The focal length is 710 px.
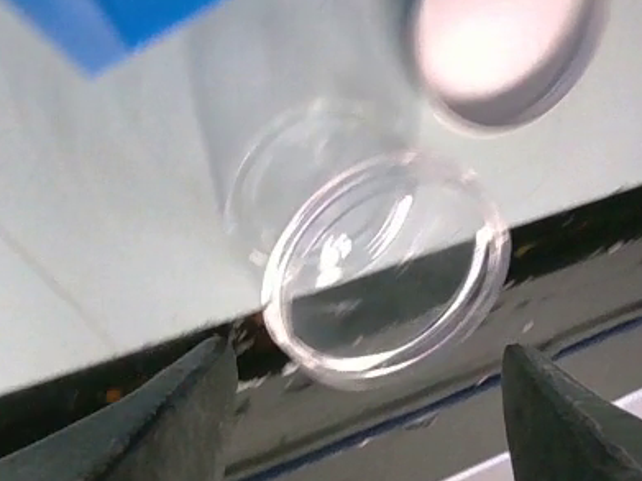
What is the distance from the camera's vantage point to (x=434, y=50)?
0.855 ft

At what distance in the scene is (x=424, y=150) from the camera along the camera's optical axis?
284mm

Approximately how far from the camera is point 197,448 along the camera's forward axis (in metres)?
0.117

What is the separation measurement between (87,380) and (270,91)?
13.4cm

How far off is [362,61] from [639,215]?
0.192 m

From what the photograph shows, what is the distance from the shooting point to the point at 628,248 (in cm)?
35.9

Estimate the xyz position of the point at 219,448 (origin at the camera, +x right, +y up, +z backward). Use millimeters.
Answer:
(-19, -40, -134)

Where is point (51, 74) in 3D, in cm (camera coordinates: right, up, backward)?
(-8.0, 4.9, -22.0)

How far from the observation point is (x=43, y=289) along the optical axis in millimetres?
251

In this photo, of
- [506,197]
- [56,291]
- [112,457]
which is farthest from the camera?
[506,197]

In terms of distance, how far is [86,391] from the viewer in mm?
286

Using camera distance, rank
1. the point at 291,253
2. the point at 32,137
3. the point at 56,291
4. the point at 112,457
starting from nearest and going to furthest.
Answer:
the point at 112,457
the point at 32,137
the point at 56,291
the point at 291,253

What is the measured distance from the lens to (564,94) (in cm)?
28.1

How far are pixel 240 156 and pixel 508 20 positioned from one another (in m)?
0.114

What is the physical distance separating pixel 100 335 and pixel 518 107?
7.38 inches

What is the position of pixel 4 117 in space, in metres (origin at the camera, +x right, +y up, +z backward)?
(-0.095, 0.037, -0.221)

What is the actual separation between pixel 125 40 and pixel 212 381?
84 mm

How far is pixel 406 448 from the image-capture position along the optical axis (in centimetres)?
36.2

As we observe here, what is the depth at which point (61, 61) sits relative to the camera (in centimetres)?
21.9

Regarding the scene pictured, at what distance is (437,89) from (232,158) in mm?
82

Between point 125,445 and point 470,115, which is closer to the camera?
point 125,445

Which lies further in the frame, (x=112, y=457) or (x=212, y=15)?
(x=212, y=15)

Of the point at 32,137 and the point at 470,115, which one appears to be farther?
the point at 470,115
